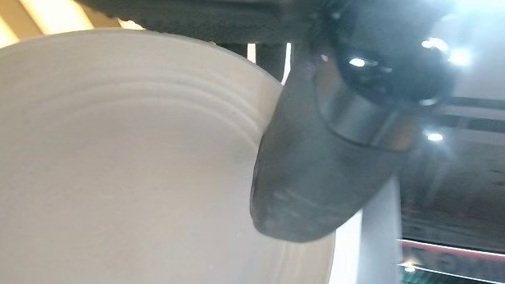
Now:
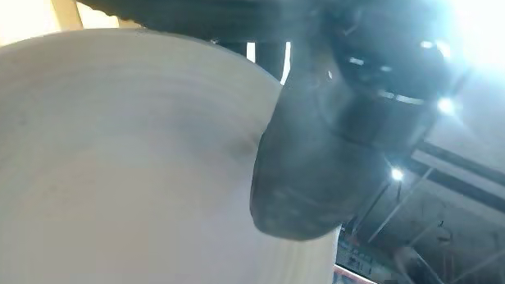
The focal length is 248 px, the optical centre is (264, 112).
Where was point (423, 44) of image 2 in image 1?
moved
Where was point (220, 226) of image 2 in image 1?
out of view
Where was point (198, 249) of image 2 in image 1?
out of view
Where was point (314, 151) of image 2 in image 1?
moved
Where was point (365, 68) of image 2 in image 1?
moved
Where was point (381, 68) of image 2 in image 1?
moved
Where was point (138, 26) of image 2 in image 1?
moved
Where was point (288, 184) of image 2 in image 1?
moved
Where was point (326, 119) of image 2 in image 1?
moved
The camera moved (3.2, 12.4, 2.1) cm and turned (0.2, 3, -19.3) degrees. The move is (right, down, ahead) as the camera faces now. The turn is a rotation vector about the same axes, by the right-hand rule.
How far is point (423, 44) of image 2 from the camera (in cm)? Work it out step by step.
Same point in image 1: it moved, so can't triangulate
Depth: about 6.8 cm
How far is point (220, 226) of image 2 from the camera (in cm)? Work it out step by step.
Same point in image 1: out of view, so can't triangulate
Depth: about 13.4 cm
